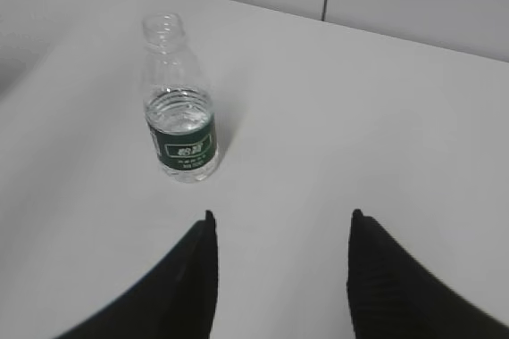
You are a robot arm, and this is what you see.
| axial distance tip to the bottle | 10.1 in |
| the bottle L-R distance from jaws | left 3.3 in |
